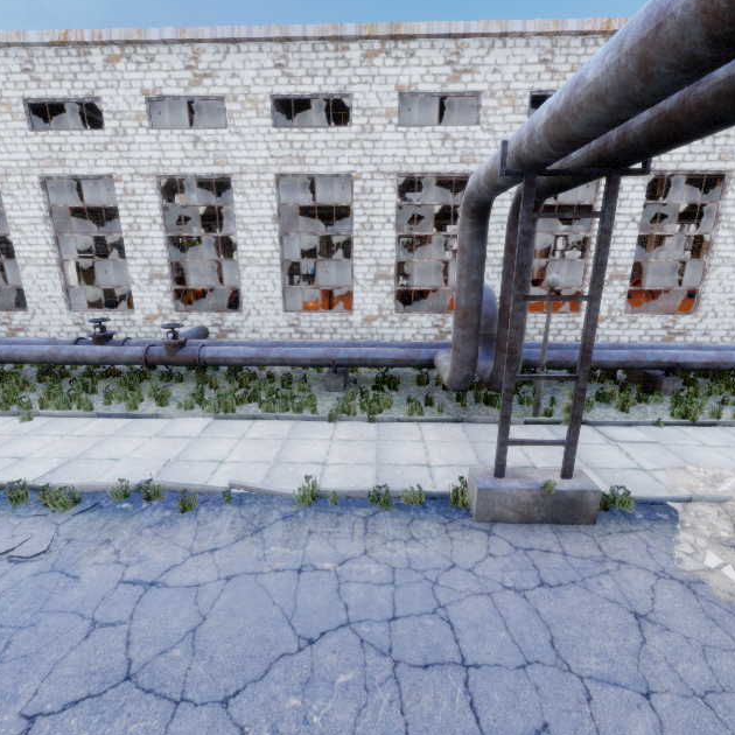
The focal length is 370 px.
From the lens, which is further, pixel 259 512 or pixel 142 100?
pixel 142 100

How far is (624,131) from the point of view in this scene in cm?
390

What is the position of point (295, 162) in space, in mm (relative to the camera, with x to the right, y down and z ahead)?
(-2627, -7505, 13613)

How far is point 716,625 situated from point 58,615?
280 inches

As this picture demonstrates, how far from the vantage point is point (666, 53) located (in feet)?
7.13

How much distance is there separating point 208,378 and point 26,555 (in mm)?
7531

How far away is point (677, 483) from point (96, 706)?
8406mm

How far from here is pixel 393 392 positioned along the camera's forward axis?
11187 millimetres

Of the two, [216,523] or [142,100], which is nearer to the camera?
[216,523]

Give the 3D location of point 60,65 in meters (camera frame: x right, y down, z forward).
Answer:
(-10.81, -10.61, 13.02)

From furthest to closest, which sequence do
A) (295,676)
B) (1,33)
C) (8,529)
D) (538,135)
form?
(1,33)
(8,529)
(538,135)
(295,676)

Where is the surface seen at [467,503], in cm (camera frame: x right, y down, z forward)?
(161, 218, 603)

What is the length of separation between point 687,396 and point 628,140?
9554mm

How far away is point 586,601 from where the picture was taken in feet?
14.1

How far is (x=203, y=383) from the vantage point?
1185cm

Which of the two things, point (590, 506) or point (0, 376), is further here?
point (0, 376)

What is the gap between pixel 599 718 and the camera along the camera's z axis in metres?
3.20

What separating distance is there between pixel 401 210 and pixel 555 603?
2994 centimetres

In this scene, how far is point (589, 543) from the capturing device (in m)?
5.18

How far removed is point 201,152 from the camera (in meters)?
13.6

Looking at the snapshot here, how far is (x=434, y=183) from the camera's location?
2981 cm

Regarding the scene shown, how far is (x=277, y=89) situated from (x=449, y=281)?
18280 mm

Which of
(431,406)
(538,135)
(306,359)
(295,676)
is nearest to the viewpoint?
(295,676)
